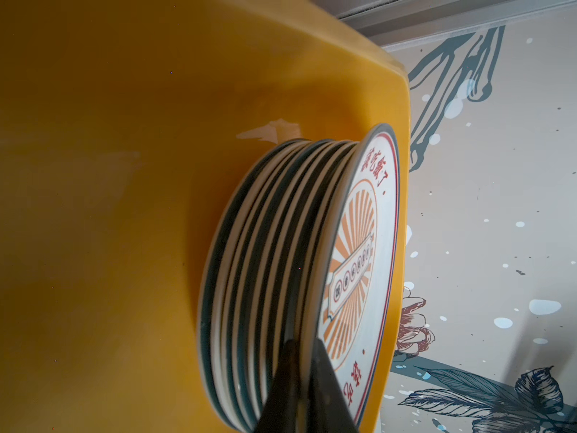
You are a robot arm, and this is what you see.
Going by depth from the camera, is the spot at pixel 419,158 the nearer one relative to the spot at pixel 34,384? Return a boolean.
false

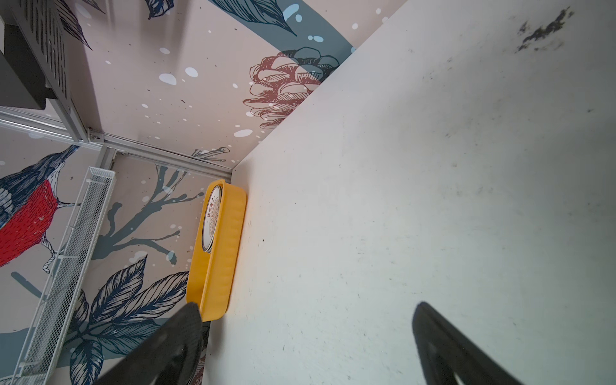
Going by depth from the camera, is the spot at pixel 345,329 the nearer one relative to the spot at pixel 326,146? Return a boolean.
true

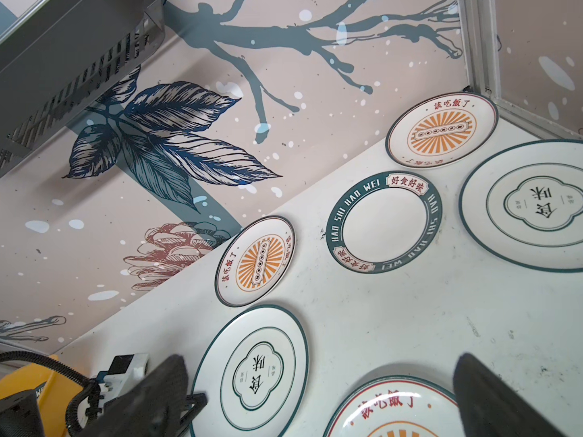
Going by depth from the camera, is the spot at pixel 512,427 the nearer one relative to the spot at pixel 214,351? Return a boolean.
true

